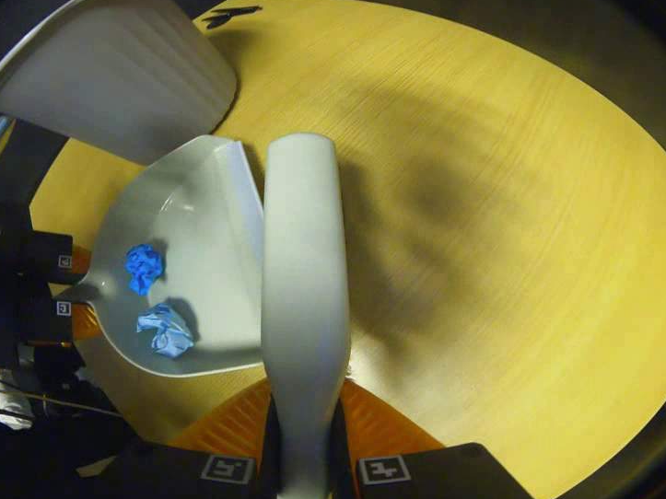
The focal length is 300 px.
Operator: Could you estimate how far the spot at pixel (535, 290) is from the camera (meters)? Just the number.
Robot: 0.182
Operator: Under 0.1 meters from the camera, the spot at pixel (256, 350)? True or false?
Robot: False.
Operator: How far back from the lens is the spot at pixel (450, 56) (meters)? Just the number.
Robot: 0.215
